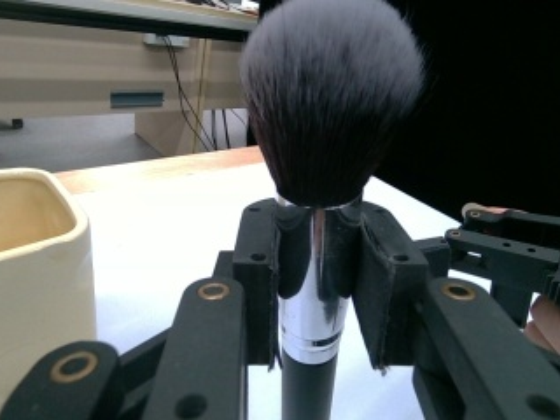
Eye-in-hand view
Depth-wise, the spot at x=60, y=84 exceeds the spot at x=389, y=231 by 119.1cm.
The depth gap between the spot at x=384, y=30 and the farther spot at x=301, y=329 is 3.1cm.
The camera is separated from the spot at x=405, y=100 by 7.5cm.
Measured from the camera, the farther of the spot at x=403, y=86 and the spot at x=235, y=135 is the spot at x=235, y=135.
distance from the spot at x=301, y=329 to the spot at x=403, y=86 is roughly 6.6cm
The distance from the spot at x=60, y=84 to the spot at x=389, y=231 is 148.5cm.
